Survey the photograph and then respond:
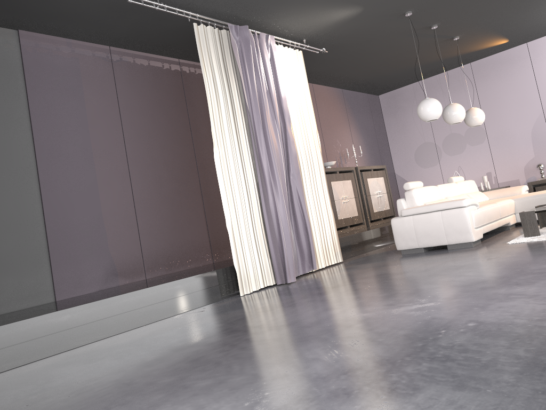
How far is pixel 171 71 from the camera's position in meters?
6.09

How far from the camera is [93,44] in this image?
17.4ft

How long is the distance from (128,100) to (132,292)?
8.18 feet

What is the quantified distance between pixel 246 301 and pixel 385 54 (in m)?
5.05

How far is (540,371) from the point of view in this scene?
1.54 metres

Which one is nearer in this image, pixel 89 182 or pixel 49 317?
pixel 49 317

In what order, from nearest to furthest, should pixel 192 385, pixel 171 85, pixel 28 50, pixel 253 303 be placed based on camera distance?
1. pixel 192 385
2. pixel 253 303
3. pixel 28 50
4. pixel 171 85

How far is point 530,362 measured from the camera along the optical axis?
5.38 feet

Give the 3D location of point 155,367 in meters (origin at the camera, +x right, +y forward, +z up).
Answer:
(-0.63, 2.53, -0.99)

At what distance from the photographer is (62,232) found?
182 inches

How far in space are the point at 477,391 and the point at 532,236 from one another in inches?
161

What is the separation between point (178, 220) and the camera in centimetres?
570

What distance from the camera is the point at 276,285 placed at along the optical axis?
5.01 meters

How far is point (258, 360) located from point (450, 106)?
5301 mm

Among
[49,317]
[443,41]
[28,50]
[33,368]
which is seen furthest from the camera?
[443,41]

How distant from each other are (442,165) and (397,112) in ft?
4.88

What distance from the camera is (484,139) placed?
8980 mm

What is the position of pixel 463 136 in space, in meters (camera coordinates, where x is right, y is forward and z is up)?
(3.73, 9.24, 0.87)

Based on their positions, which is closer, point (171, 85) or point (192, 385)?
point (192, 385)

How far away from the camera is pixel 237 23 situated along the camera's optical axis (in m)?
5.49

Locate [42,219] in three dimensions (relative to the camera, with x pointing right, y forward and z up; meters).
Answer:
(-2.22, 4.54, -0.37)

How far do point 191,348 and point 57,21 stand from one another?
3.59 m

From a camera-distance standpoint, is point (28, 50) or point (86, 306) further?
point (28, 50)
